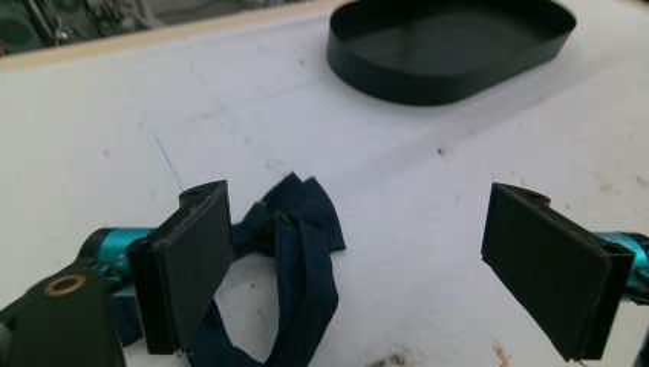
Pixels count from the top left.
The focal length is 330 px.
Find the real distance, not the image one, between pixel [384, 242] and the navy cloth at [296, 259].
0.060 m
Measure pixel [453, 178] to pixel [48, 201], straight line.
0.254 m
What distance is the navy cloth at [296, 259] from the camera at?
0.157 m
